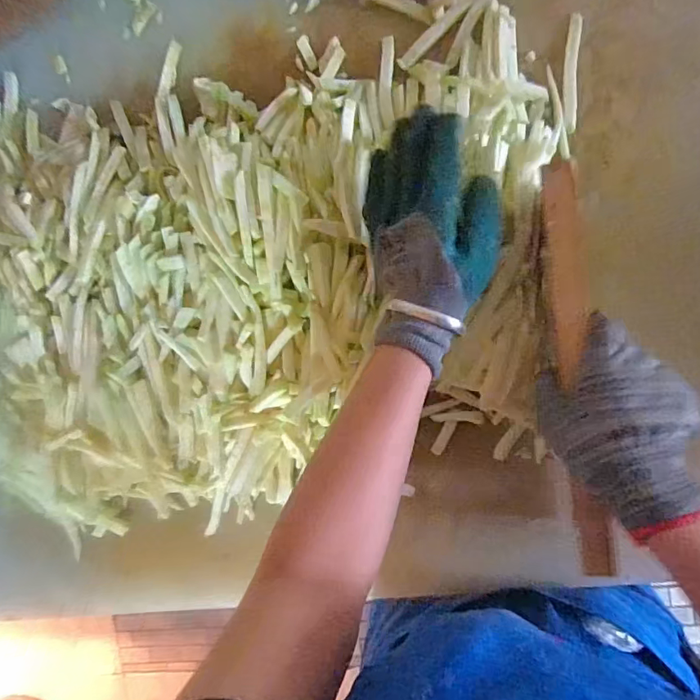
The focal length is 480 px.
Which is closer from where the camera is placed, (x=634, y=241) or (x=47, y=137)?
(x=634, y=241)

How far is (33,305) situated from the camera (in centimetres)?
47.1

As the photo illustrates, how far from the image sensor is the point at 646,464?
1.006 feet

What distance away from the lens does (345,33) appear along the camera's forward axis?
0.466 m

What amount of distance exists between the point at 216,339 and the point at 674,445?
370 millimetres

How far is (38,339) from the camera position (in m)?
0.463

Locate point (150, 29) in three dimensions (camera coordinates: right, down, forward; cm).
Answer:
(-20.6, -33.0, 49.7)

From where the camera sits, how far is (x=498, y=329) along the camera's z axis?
0.412 meters

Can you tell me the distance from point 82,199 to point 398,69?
0.323 metres

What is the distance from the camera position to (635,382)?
0.319m

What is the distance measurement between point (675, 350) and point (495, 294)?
184 millimetres

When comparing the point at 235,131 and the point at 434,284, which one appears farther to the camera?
the point at 235,131

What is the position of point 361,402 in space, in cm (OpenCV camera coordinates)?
(0.8, 3.7, 33.9)

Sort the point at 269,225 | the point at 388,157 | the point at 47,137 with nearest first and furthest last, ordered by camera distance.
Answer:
the point at 388,157, the point at 269,225, the point at 47,137

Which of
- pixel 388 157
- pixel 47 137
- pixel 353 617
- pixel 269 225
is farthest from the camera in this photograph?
pixel 47 137

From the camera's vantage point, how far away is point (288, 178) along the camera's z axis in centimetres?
42.1

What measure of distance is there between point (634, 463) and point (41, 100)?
652 mm

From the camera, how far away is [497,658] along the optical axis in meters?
0.232

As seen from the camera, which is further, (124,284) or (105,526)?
(105,526)

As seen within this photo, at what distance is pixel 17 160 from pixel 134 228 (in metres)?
0.183

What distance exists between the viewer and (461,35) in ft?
1.463

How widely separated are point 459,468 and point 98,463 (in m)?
0.369

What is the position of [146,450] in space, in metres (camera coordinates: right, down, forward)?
(-0.196, 0.097, 0.466)
